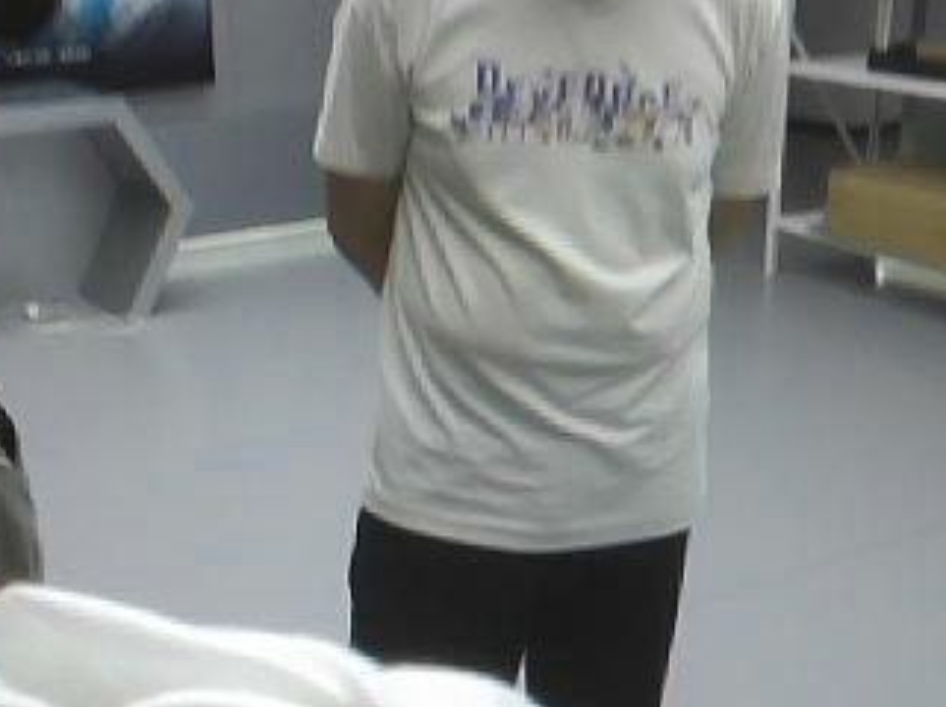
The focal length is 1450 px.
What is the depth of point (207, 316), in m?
5.112
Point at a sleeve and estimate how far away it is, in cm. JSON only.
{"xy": [361, 139], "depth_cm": 142.9}
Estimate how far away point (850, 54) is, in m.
5.029
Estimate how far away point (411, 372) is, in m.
1.482
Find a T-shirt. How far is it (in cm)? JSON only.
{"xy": [564, 95], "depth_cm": 132.5}
